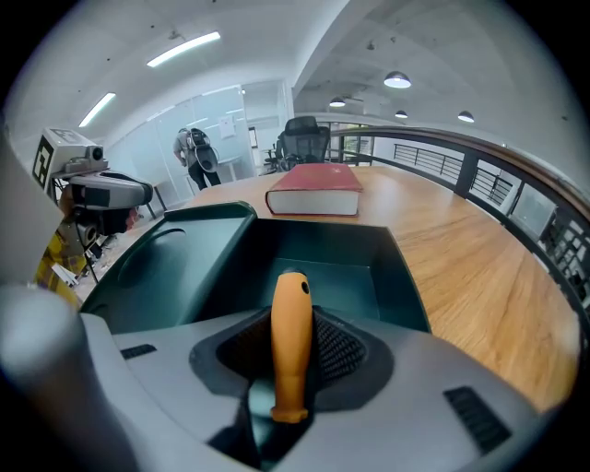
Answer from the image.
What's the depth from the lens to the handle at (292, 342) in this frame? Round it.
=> About 8 centimetres
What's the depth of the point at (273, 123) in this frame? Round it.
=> About 344 centimetres
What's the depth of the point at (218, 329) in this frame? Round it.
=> About 6 centimetres
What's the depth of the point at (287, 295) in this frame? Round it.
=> About 9 centimetres
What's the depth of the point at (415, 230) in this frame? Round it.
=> About 19 centimetres
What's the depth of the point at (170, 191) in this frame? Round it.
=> About 284 centimetres
